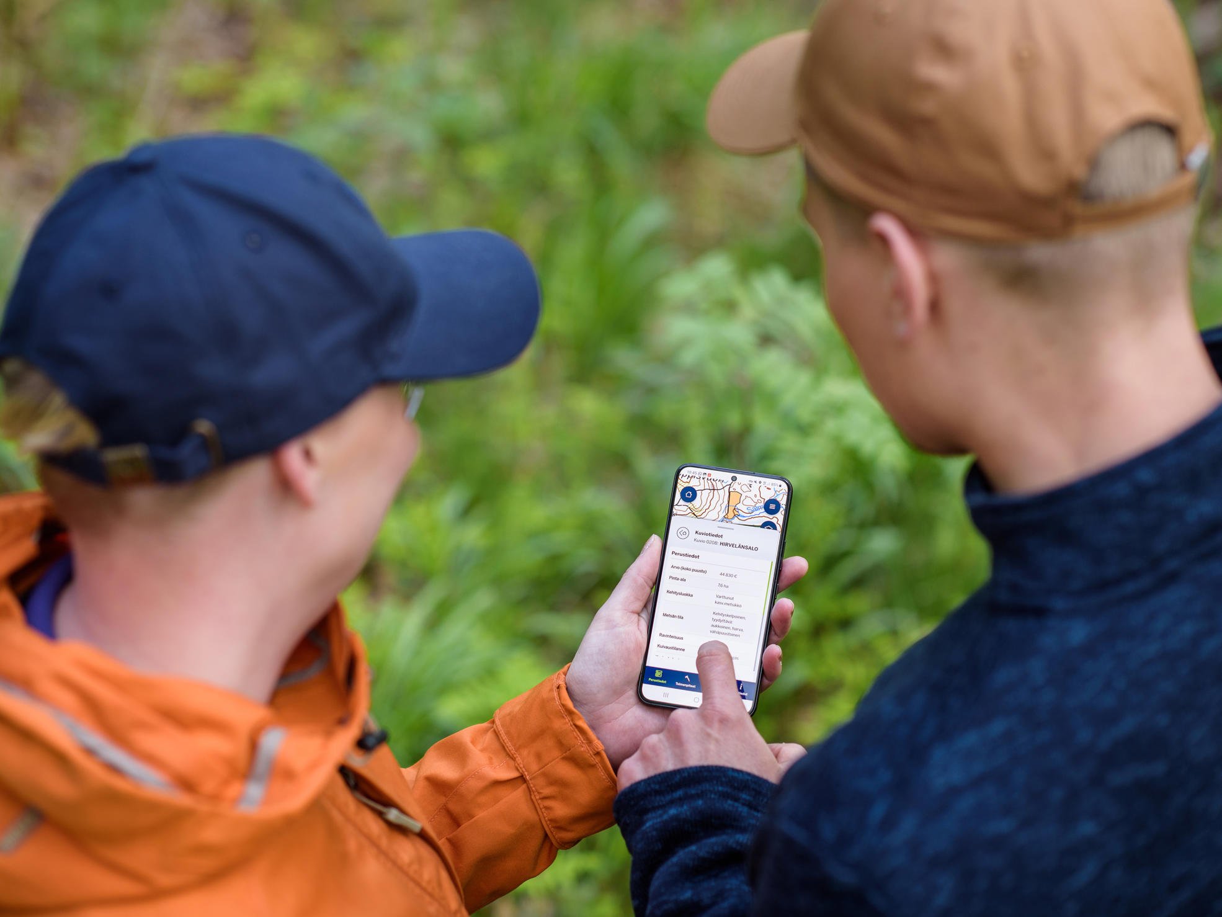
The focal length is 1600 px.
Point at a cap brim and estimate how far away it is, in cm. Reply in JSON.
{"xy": [466, 304], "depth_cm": 80.7}
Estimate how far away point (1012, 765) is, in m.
0.72
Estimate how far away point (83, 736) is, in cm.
70.1
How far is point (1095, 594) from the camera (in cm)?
73.1
